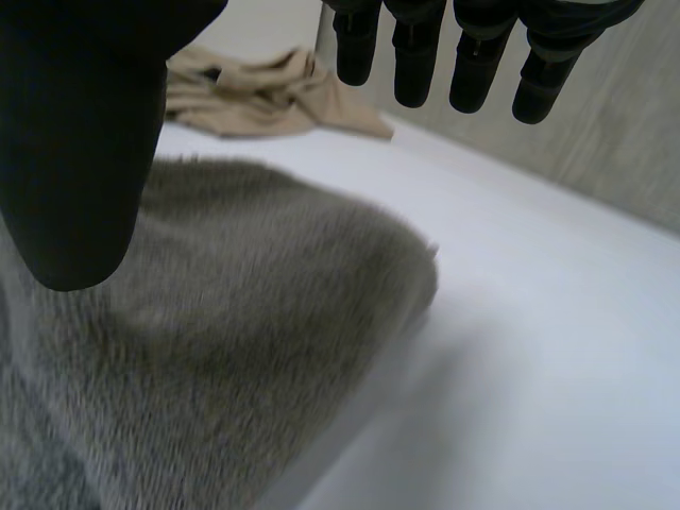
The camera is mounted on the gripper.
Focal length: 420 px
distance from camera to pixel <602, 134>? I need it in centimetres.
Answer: Approx. 58.1 centimetres.
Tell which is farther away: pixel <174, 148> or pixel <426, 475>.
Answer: Pixel <174, 148>.
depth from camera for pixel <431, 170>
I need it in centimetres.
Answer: Approx. 54.9 centimetres.
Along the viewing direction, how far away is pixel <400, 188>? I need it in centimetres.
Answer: Approx. 45.9 centimetres.
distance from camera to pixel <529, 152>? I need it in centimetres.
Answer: Approx. 65.6 centimetres.
